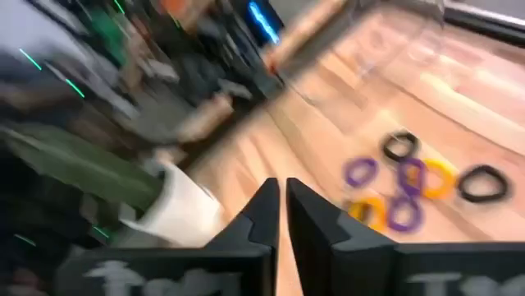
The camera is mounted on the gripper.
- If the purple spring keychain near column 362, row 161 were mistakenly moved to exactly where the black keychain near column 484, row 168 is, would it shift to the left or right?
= right
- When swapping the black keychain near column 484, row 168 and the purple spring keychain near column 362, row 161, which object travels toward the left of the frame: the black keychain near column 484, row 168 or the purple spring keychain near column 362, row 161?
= the black keychain
